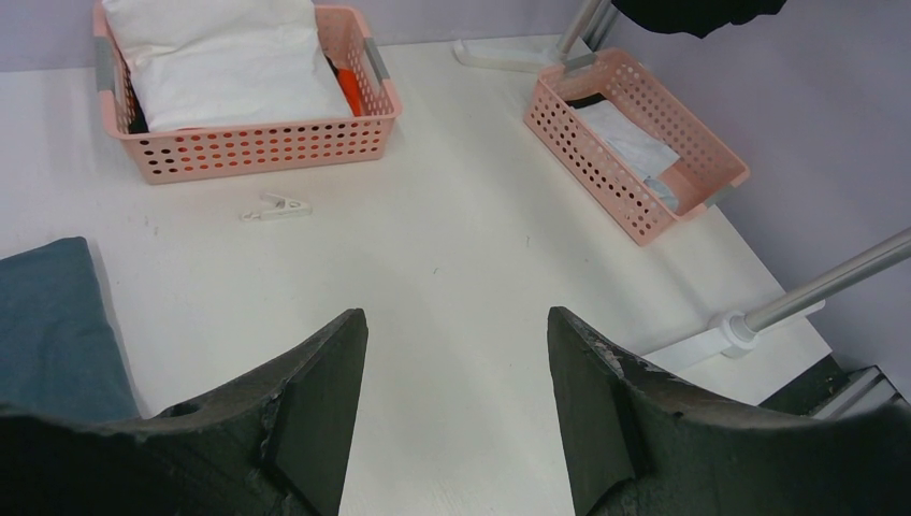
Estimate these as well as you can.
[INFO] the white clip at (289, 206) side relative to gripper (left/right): left
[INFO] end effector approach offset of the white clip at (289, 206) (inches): 12
